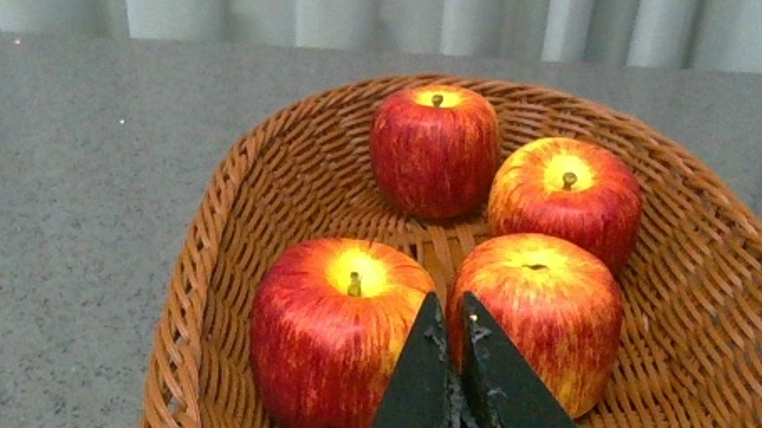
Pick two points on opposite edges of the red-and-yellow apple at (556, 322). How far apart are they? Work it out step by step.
Actual size ≈ 6.3 cm
Edges: (457, 278), (618, 350)
Apparent size = sqrt((618 - 457)^2 + (350 - 278)^2) = 176 px
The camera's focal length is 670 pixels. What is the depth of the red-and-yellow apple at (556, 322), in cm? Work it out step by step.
Depth = focal length * actual size / apparent size = 670 * 6.3 / 176 = 24.0 cm
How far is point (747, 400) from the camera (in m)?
0.248
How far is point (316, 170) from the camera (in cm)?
37.6
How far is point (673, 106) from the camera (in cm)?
56.5
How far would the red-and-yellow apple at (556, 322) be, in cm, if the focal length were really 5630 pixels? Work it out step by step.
Depth = focal length * actual size / apparent size = 5630 * 6.3 / 176 = 201.5 cm
